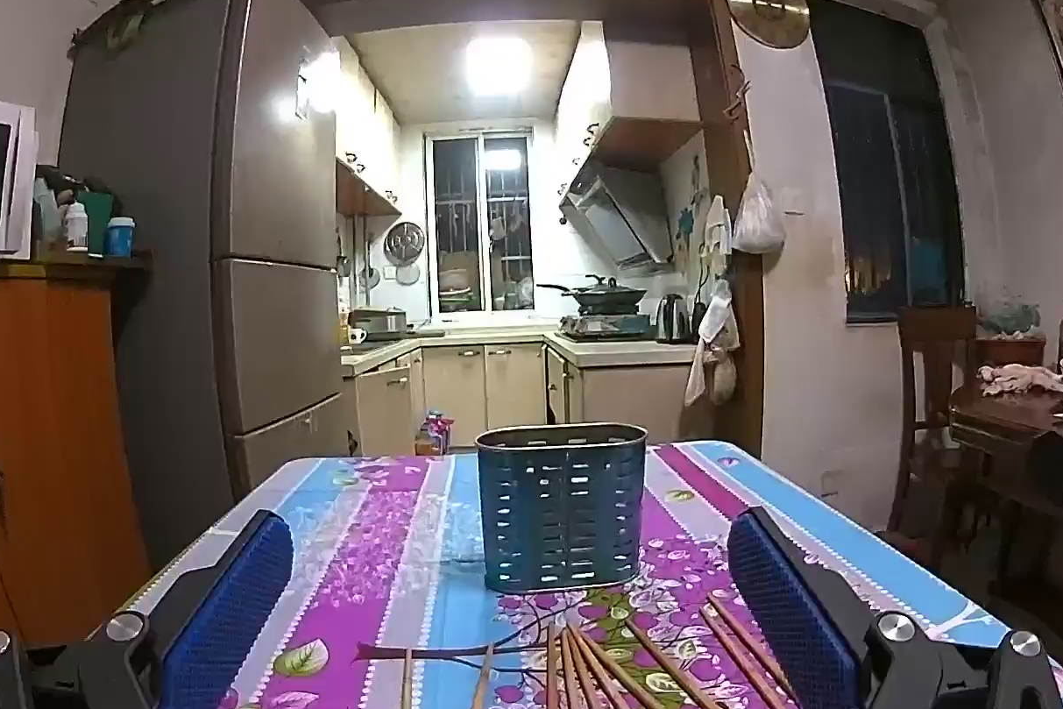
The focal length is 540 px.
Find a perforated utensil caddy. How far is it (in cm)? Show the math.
Location: (559, 492)
Opposite edges: (481, 512), (640, 501)
Span in pixels = √((640 − 481)² + (512 − 501)²) = 159 px
Physical span ≈ 14.0 cm
Distance from the camera = focal length × physical span / span in pixels = 540 × 14.0 / 159 = 47.5 cm
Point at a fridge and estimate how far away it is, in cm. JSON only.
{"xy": [189, 108], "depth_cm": 91.4}
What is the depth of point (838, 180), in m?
1.57
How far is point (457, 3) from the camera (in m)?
1.61
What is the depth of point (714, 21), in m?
1.51
